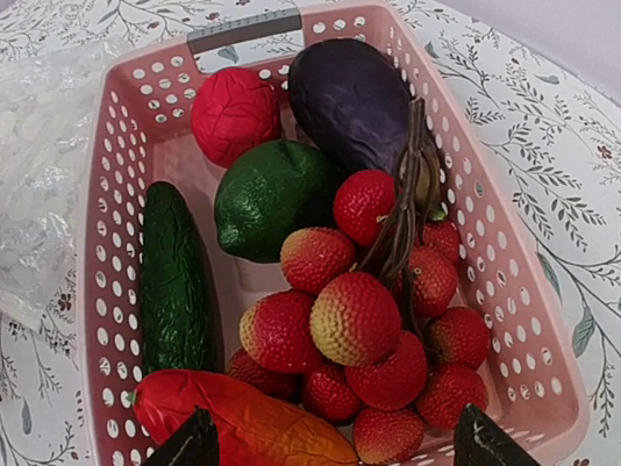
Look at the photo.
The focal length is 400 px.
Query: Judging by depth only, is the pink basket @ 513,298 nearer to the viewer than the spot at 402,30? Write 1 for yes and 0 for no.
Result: 1
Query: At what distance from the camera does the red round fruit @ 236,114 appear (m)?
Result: 0.238 metres
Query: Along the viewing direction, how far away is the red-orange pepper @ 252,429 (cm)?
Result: 14.9 centimetres
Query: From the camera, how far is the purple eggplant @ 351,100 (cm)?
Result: 22.0 centimetres
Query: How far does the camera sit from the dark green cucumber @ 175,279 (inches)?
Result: 8.4 inches
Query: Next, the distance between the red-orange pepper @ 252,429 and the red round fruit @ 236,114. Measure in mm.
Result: 180 millimetres
